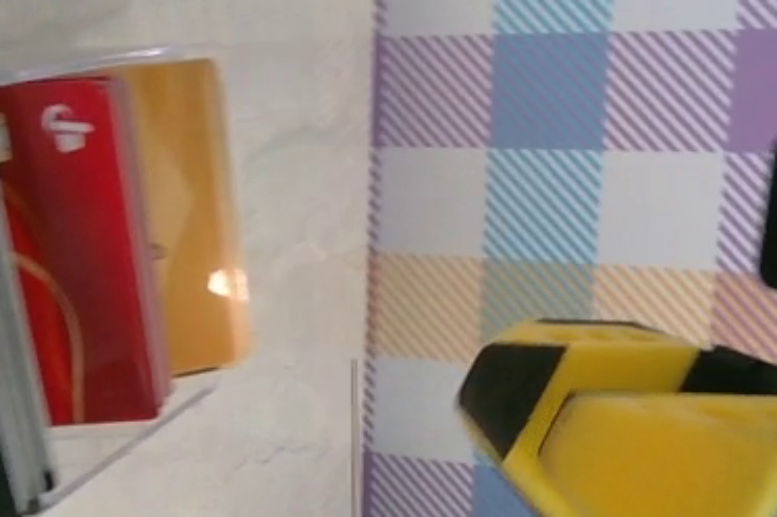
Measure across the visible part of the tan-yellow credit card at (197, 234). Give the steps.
Actual span ≈ 8.5 cm
Edge pixels: (165, 62), (222, 364)
Span in pixels = sqrt((222 - 165)^2 + (364 - 62)^2) = 307 px
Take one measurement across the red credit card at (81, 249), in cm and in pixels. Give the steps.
Actual span ≈ 8.6 cm
Edge pixels: (41, 81), (123, 420)
Span in pixels = sqrt((123 - 41)^2 + (420 - 81)^2) = 349 px
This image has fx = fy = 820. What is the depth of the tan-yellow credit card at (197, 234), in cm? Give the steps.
Distance from the camera = focal length * actual span / span in pixels = 820 * 8.5 / 307 = 22.7 cm
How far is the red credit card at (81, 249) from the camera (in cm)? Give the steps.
Distance from the camera = focal length * actual span / span in pixels = 820 * 8.6 / 349 = 20.2 cm
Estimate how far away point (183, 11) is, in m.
0.340
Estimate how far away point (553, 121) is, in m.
0.637
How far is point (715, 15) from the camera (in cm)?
59.1
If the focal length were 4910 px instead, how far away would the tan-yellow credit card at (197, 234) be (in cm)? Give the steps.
Distance from the camera = focal length * actual span / span in pixels = 4910 * 8.5 / 307 = 135.9 cm
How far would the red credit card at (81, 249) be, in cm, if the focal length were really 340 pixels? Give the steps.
Distance from the camera = focal length * actual span / span in pixels = 340 * 8.6 / 349 = 8.4 cm
